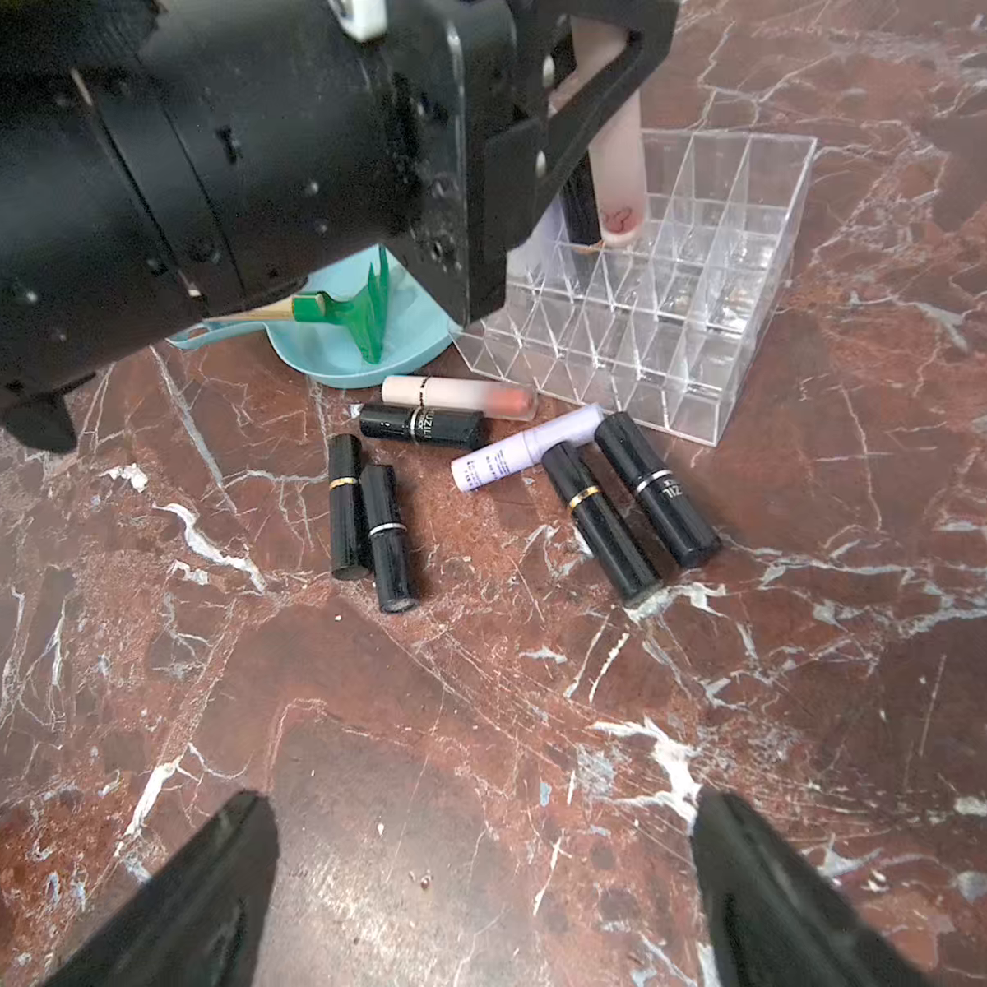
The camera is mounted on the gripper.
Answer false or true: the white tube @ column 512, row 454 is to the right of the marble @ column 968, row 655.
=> False.
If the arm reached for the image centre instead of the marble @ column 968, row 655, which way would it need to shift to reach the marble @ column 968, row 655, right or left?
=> Right.
